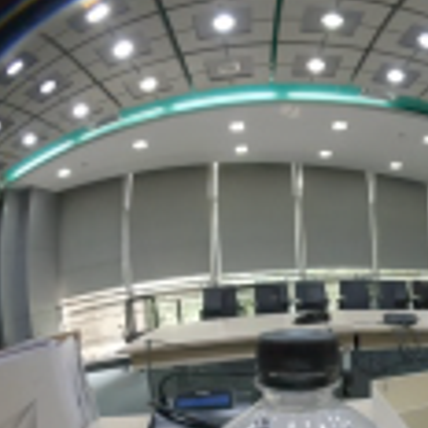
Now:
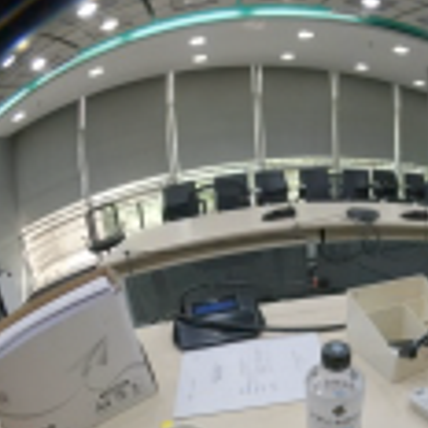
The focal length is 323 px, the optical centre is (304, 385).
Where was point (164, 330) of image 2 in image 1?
[141, 422]
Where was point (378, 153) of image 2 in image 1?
[415, 263]
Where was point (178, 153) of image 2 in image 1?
[221, 253]
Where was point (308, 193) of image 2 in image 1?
[346, 304]
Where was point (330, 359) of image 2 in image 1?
moved
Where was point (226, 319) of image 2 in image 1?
[214, 417]
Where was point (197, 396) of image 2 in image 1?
out of view
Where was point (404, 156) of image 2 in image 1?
out of view
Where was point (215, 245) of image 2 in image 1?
[242, 346]
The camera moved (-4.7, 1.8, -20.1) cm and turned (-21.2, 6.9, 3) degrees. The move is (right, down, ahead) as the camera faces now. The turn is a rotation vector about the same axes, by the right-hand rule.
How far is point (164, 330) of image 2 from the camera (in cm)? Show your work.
In image 1: (141, 422)
Lens distortion: too large to triangulate
Depth ≈ 76.0 cm
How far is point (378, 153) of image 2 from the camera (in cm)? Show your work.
In image 1: (415, 263)
Lens distortion: too large to triangulate
Depth ≈ 467.0 cm
